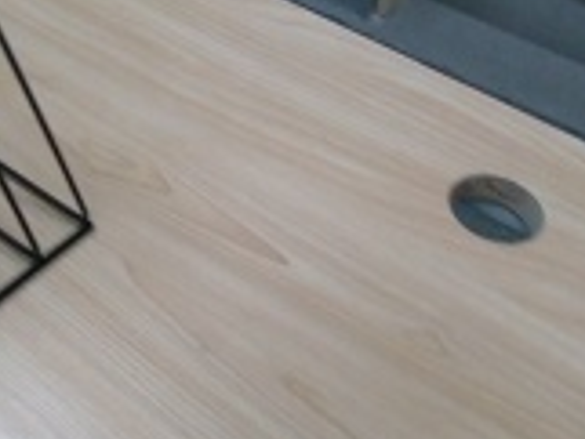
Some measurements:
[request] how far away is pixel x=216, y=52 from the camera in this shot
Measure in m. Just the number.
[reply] 0.479
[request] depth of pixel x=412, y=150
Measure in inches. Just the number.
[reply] 17.4
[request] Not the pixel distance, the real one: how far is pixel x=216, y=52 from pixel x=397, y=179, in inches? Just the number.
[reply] 5.5
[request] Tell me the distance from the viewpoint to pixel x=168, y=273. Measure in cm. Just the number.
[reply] 35.9
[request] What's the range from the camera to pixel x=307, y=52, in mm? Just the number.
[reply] 492
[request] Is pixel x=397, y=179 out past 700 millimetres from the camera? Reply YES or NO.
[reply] NO
